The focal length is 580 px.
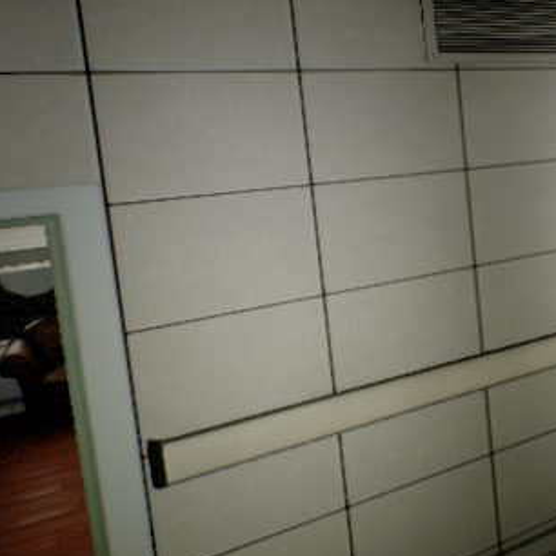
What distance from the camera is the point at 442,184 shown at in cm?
270

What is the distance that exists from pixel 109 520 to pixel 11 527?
8.32 ft

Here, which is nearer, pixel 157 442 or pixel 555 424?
pixel 157 442

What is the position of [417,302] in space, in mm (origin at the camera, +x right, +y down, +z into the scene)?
(671, 112, 2720)

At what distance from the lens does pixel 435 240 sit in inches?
107

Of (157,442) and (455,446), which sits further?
(455,446)

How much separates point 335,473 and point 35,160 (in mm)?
1772

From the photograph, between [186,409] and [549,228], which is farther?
[549,228]

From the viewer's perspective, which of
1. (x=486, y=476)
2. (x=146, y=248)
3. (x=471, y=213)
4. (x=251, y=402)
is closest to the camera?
(x=146, y=248)

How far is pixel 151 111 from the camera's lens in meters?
2.30

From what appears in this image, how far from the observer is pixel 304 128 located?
8.11 ft

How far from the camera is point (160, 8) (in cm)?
226

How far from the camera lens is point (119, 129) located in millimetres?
2271

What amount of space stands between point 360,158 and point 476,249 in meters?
0.77

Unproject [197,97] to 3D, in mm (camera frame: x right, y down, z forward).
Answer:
(-307, -724, 2336)

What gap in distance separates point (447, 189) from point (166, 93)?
1.34m

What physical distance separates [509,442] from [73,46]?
8.85 feet

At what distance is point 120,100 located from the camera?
7.42 ft

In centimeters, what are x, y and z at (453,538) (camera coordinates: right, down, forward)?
(89, 129, 291)

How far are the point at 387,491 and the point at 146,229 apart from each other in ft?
5.33

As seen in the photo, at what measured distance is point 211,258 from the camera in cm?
242

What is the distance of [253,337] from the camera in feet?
8.22

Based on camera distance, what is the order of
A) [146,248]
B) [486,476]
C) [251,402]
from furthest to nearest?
[486,476] → [251,402] → [146,248]
